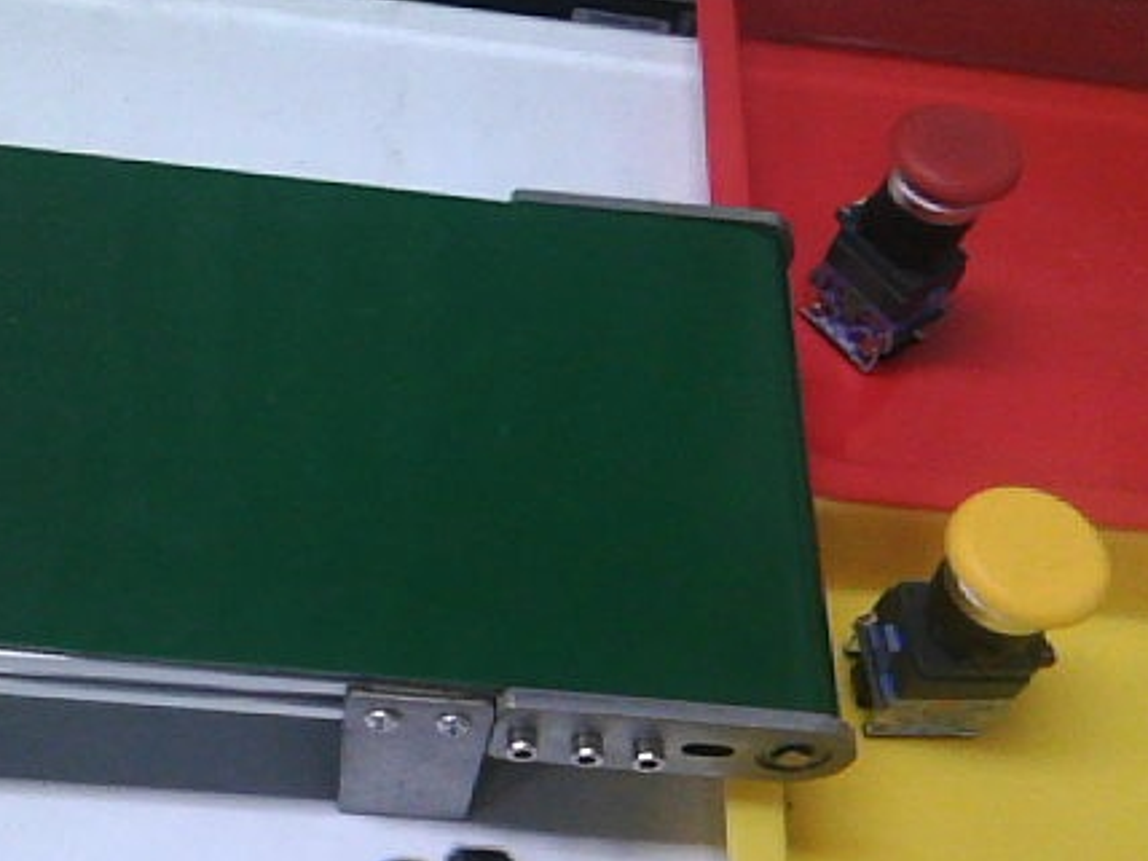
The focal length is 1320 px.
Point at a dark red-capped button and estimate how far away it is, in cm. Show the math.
Position in the image: (961, 154)
Opposite edges: (894, 156), (1020, 156)
Apparent span = 1020 - 894 = 126 px
True span ~ 3.6 cm
Distance = focal length * true span / apparent span = 1320 * 3.6 / 126 = 37.7 cm
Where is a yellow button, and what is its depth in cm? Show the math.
Position in the image: (1025, 556)
Opposite edges: (948, 559), (1106, 559)
Apparent span = 1106 - 948 = 158 px
True span ~ 3.7 cm
Distance = focal length * true span / apparent span = 1320 * 3.7 / 158 = 30.9 cm
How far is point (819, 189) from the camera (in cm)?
47.5
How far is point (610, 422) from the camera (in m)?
0.32
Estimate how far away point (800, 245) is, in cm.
46.0
